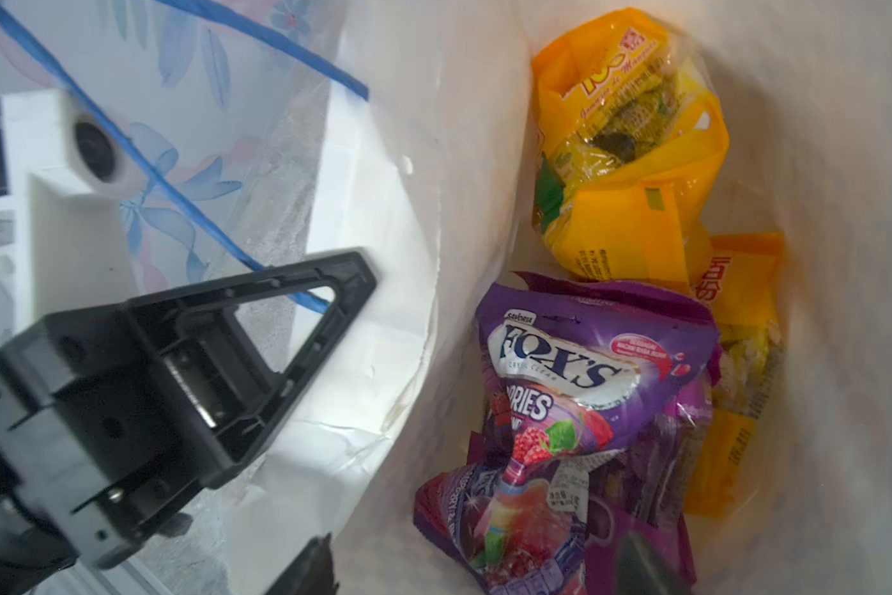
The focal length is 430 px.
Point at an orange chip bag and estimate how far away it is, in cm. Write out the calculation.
Pixel: (734, 287)
Edges: (730, 508), (742, 235)
Size in pixels = √((742 − 730)² + (508 − 235)²) = 273 px
True size ≈ 15.2 cm
Depth = focal length × true size ÷ size in pixels = 430 × 15.2 ÷ 273 = 23.9 cm
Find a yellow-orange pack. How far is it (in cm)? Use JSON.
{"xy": [627, 103], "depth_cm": 25.1}
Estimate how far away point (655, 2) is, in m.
0.223
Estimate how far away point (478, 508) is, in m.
0.219
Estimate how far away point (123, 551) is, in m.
0.124
